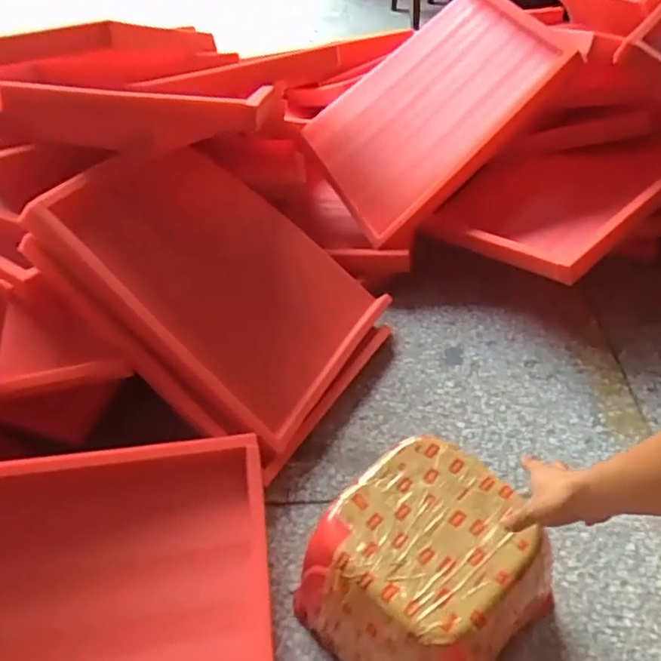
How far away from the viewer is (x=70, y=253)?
961mm

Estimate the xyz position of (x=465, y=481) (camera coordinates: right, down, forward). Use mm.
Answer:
(178, 200, 784)

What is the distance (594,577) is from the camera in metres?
0.929

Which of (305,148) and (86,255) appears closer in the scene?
(86,255)

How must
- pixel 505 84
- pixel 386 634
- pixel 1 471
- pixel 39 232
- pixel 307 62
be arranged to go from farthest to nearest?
pixel 307 62 → pixel 505 84 → pixel 39 232 → pixel 1 471 → pixel 386 634

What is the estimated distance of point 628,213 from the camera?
1170 millimetres

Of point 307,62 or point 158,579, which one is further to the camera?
point 307,62

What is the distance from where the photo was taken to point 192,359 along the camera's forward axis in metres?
1.020

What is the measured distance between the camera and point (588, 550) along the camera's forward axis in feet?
3.150

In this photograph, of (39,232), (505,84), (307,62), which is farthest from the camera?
(307,62)

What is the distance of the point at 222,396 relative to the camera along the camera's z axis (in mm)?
1030

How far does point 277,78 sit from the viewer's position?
1650mm

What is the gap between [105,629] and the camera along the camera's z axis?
2.819ft

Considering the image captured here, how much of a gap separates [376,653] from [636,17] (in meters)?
1.484

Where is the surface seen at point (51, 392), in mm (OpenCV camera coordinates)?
(-477, 106, 1012)

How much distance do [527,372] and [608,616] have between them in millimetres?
476

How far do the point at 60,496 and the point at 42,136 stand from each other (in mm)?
681

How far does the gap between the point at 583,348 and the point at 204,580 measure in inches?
34.64

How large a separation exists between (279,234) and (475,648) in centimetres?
88.8

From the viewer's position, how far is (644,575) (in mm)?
925

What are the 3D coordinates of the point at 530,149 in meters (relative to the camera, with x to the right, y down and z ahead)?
(0.476, -0.431, 1.407)

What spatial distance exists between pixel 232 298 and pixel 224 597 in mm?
537
